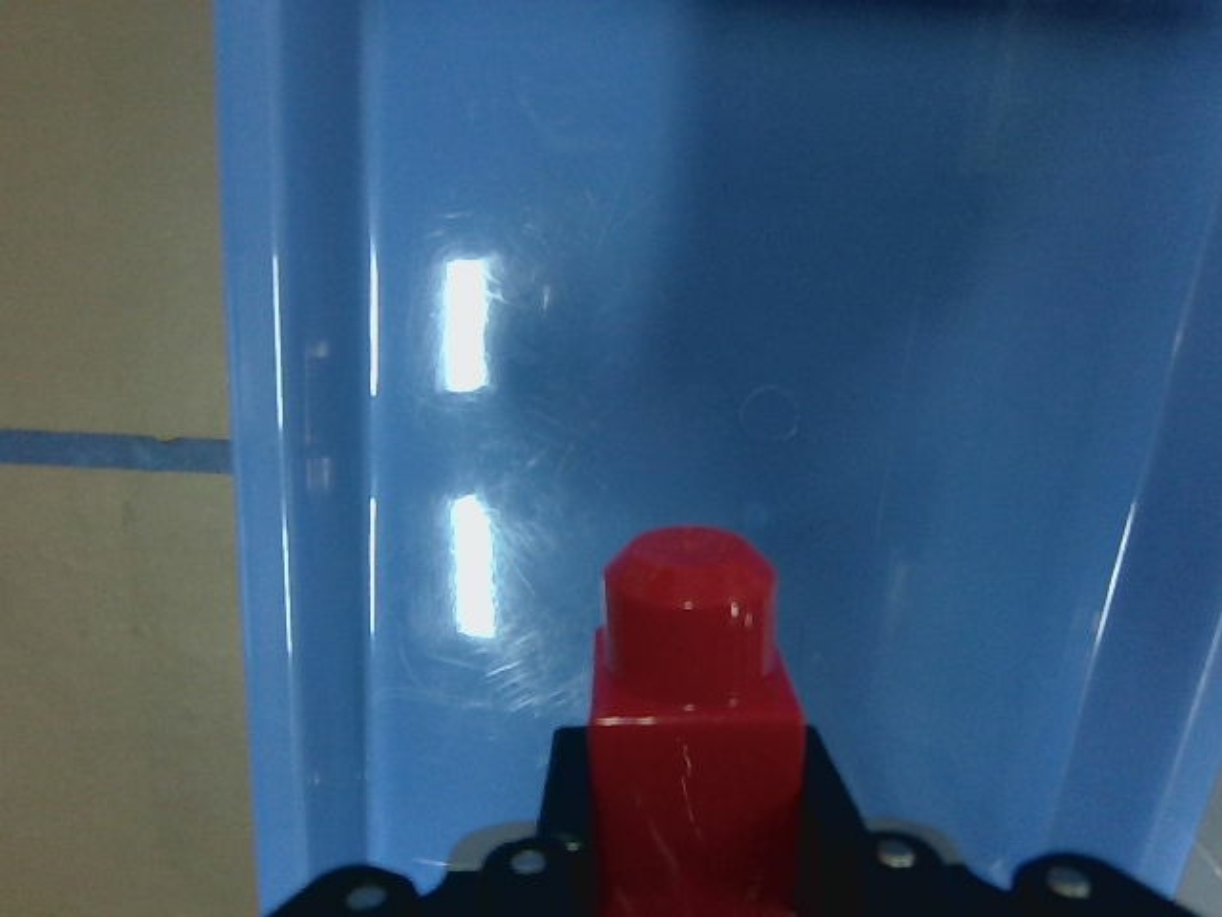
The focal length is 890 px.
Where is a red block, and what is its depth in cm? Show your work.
Location: (697, 725)
Opposite edges: (590, 722), (802, 722)
Size in the image = 802 - 590 = 212 px
True size ~ 3.1 cm
Depth = focal length * true size / size in the image = 890 * 3.1 / 212 = 13.0 cm
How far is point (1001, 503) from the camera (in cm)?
24.6
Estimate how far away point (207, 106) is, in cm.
20.9
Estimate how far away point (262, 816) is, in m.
0.237
